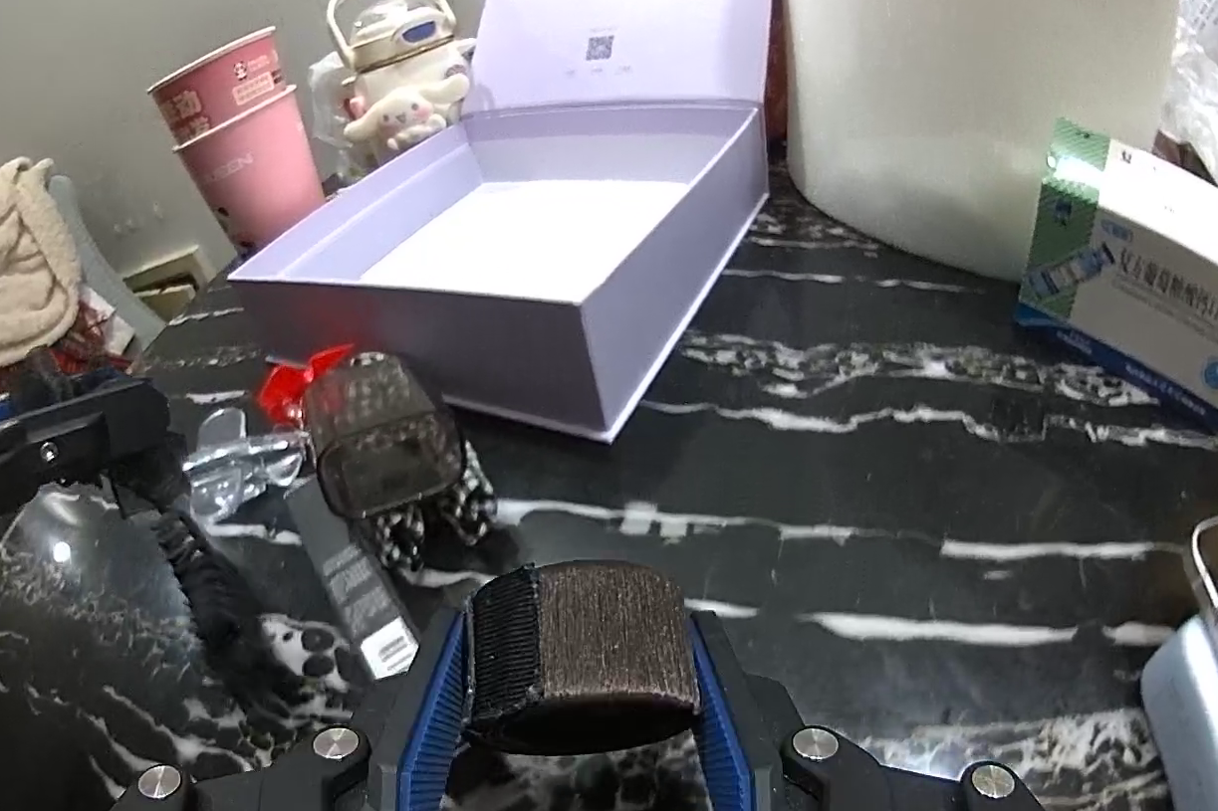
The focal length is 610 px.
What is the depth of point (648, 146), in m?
0.348
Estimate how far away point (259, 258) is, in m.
0.294
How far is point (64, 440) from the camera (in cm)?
11.1
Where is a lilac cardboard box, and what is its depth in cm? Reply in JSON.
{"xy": [547, 244], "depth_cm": 33.3}
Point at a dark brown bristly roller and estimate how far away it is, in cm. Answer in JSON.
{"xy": [580, 653], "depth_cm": 9.1}
